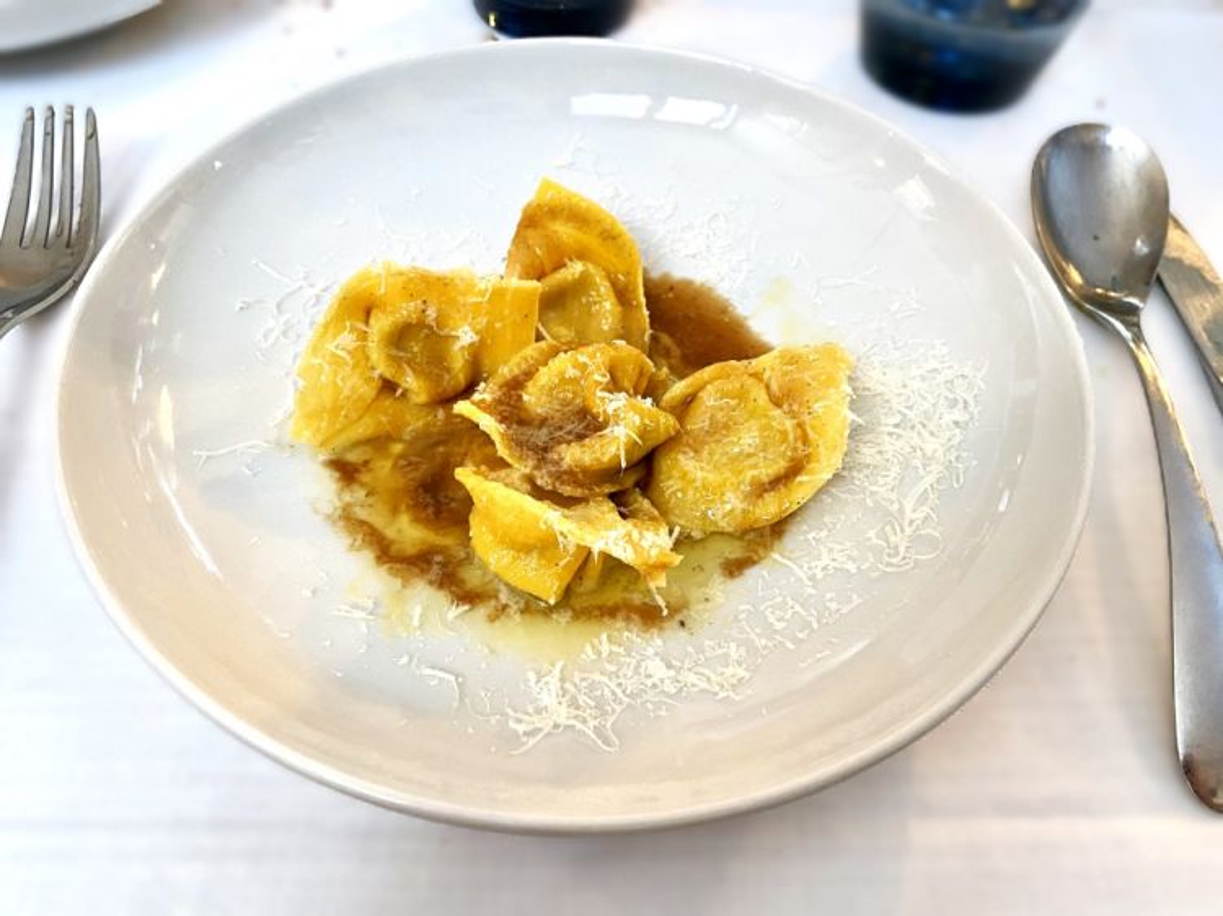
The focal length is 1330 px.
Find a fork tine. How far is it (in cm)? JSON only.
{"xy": [88, 186], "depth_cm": 39.5}
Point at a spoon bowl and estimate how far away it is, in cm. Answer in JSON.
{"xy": [1101, 215], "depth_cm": 39.8}
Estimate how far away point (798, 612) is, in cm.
30.8
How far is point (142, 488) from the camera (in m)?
0.317
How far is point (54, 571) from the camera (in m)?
0.325
